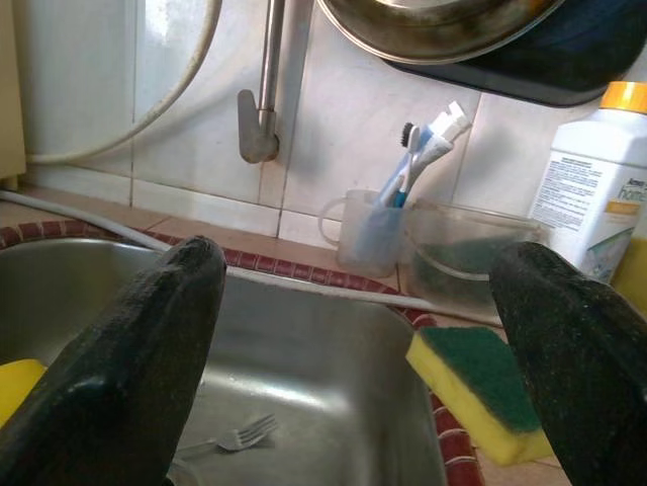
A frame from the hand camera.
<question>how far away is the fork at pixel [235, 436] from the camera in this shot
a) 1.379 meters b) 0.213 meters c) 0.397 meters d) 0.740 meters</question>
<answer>c)</answer>
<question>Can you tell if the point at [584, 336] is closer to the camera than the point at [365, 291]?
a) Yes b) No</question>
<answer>a)</answer>
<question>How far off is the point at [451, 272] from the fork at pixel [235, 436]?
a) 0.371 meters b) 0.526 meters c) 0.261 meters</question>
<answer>c)</answer>
